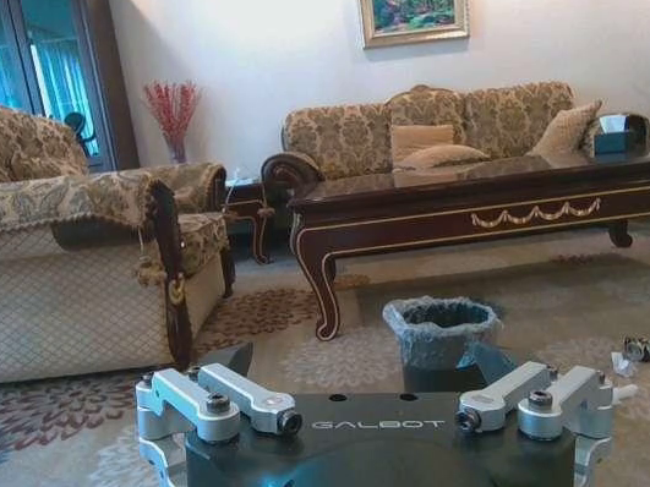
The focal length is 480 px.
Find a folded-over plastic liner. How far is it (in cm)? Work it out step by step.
Position in the image: (437, 329)
Edge pixels: (395, 332), (496, 332)
Span in the image = 496 - 395 = 101 px
Actual span ~ 21.4 cm
Depth = focal length * actual span / span in the image = 480 * 21.4 / 101 = 101.7 cm
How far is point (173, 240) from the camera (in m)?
1.605
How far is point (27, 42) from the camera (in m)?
3.166
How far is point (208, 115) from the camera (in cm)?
364.4
